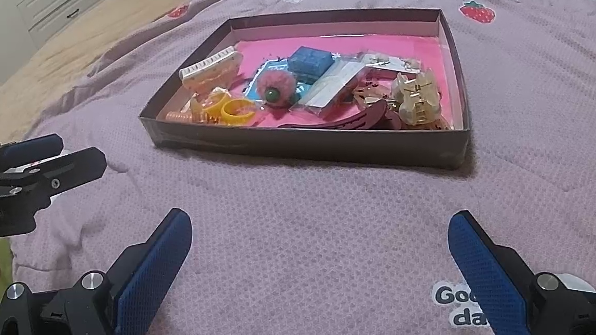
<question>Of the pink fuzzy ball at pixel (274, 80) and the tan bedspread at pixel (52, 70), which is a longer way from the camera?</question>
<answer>tan bedspread</answer>
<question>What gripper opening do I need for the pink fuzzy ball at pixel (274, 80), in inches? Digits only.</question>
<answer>1.5</answer>
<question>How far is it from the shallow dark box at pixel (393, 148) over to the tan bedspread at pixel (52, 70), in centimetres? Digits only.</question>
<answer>89.2</answer>
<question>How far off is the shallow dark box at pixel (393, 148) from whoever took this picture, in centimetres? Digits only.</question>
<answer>23.2</answer>
